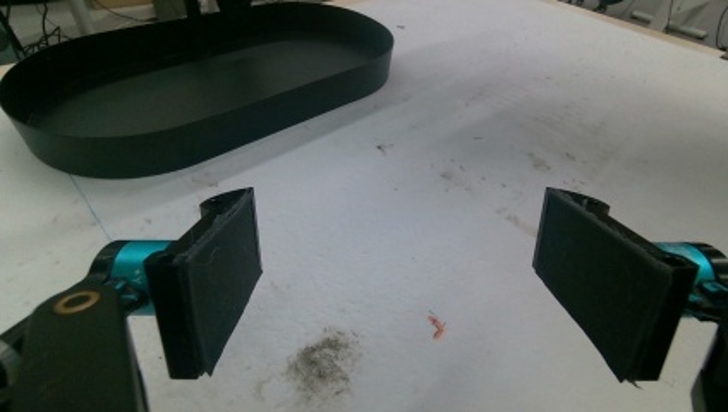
[request] Which is further into the scene, the tray seen at (206, 139) or the mat seen at (321, 361)? Answer in a sentence.
[reply] I'd go with the tray.
[request] Of the point at (280, 220) and the point at (613, 28), which one is farther from the camera? Tell me briefly.
[reply] The point at (613, 28), by depth.
[request] For my depth test, please say which of the point at (21, 24) and the point at (357, 163) is the farther object. Answer in a sentence.
[reply] I think the point at (21, 24).
[request] Estimate depth: the point at (684, 251). Tell me briefly.
[reply] About 7.7 centimeters from the camera.
[request] How far would I have to move to get from the tray seen at (206, 139) to the mat seen at (321, 361) in a straight line? Answer in a sentence.
[reply] I get 15.4 centimeters.
